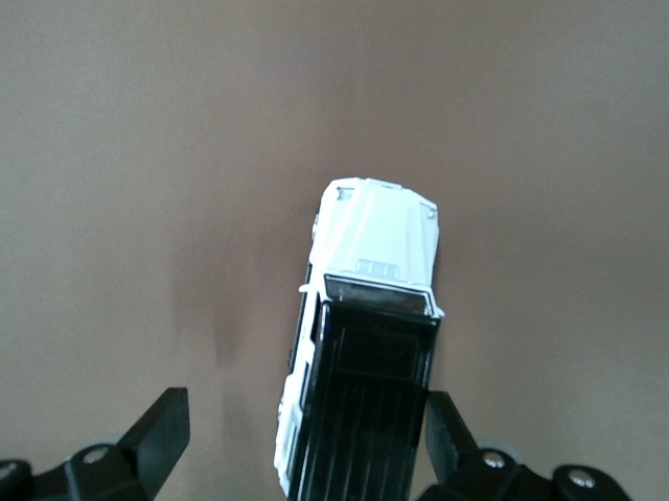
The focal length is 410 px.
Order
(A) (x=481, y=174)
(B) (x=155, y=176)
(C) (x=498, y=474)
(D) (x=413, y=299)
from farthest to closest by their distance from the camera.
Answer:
1. (A) (x=481, y=174)
2. (B) (x=155, y=176)
3. (D) (x=413, y=299)
4. (C) (x=498, y=474)

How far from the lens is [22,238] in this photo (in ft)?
0.55

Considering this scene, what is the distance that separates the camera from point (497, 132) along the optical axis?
7.88 inches

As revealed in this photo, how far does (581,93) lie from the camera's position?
0.681 ft

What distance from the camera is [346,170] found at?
18.9 cm

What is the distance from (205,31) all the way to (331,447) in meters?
0.18

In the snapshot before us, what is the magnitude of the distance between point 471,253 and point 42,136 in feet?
0.65

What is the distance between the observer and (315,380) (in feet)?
0.44

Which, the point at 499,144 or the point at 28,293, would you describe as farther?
the point at 499,144

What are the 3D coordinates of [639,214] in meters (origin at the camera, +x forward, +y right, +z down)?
(0.212, 0.160, -0.020)

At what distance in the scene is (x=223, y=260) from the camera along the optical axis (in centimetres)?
18.0

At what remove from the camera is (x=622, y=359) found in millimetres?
210

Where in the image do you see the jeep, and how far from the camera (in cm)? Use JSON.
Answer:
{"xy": [369, 344], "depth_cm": 13.8}

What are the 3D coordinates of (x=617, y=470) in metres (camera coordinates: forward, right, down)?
(0.209, 0.146, 0.114)

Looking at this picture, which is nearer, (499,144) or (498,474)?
(498,474)

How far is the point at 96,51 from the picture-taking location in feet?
0.57

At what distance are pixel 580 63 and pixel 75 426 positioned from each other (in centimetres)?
29.6

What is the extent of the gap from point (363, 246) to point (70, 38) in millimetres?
154
